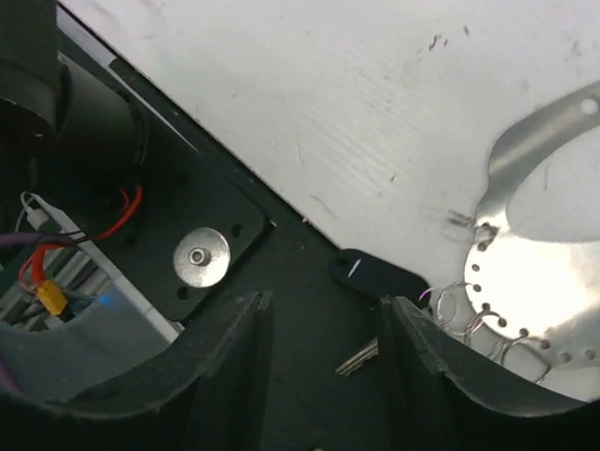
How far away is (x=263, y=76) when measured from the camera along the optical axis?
26.1 centimetres

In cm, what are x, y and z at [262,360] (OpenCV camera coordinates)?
(-1.0, 3.9, 14.0)

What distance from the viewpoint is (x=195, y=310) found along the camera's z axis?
0.789ft

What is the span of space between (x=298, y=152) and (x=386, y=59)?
0.065 metres

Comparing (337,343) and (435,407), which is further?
(337,343)

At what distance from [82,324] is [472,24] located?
248 millimetres

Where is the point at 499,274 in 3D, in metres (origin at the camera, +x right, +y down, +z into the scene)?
(0.090, 0.022, 0.214)

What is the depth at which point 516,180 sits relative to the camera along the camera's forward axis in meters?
0.220

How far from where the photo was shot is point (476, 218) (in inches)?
8.70

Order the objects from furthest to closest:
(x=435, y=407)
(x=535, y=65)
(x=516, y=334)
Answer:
(x=535, y=65) > (x=516, y=334) > (x=435, y=407)

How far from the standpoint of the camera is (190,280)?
0.791 feet

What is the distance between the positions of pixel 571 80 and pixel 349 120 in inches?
4.17

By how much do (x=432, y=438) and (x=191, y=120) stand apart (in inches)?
8.78

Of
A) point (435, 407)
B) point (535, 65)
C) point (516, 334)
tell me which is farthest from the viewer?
point (535, 65)

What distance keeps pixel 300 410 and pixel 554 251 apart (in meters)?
0.135

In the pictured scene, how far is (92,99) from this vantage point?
216 mm

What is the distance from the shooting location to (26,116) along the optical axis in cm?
15.7

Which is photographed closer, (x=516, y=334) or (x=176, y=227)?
(x=516, y=334)

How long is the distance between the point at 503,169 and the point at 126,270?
0.622ft

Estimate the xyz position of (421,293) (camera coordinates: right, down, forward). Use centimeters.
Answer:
(5.5, 3.1, 21.7)

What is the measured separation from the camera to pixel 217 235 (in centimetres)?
24.2

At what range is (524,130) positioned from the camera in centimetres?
22.3

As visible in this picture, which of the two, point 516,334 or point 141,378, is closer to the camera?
point 141,378
